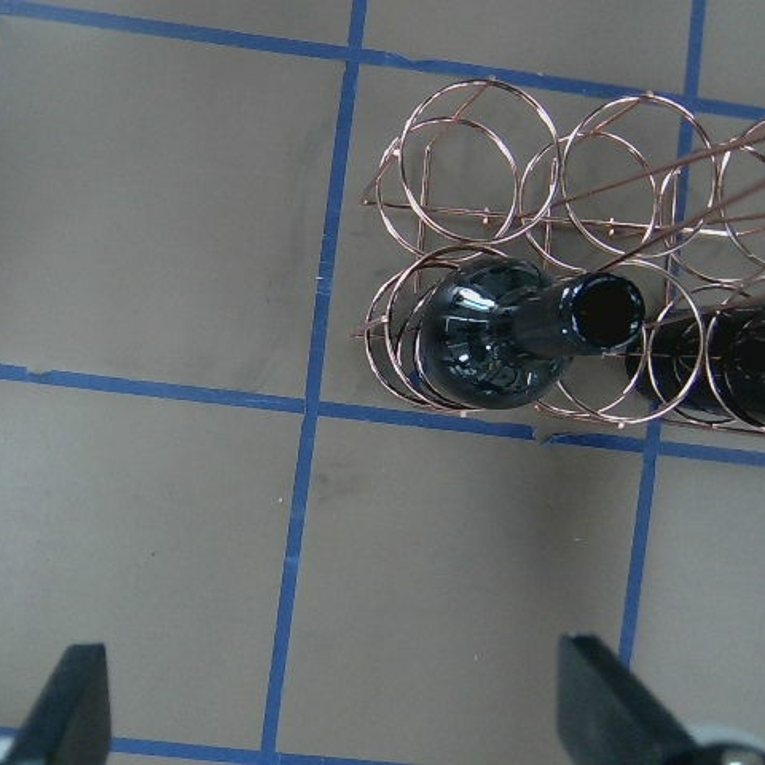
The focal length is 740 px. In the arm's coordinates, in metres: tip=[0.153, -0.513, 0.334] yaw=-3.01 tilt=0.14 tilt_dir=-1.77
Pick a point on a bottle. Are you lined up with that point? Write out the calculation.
Bottle: pixel (504, 327)
Where the gripper would land: (270, 489)
Gap right in the image ~ 0.093 m
Gap up in the image ~ 0.088 m
Image right, in the arm's axes = (cos(yaw), sin(yaw)) = (cos(-3.01), sin(-3.01)) = (-0.991, -0.131)
Image up, in the arm's axes = (-sin(yaw), cos(yaw)) = (0.131, -0.991)
Move = gap right * image right + gap up * image up = 0.093 * (-0.991, -0.131) + 0.088 * (0.131, -0.991) = (-0.081, -0.099) m
Target = tip + move = (0.153, -0.513) + (-0.081, -0.099) = (0.072, -0.612) m
Length of the move = sqrt((-0.081)**2 + (-0.099)**2) = 0.128 m
Lined up (within 0.02 m)? 0.128 >= 0.02, so no
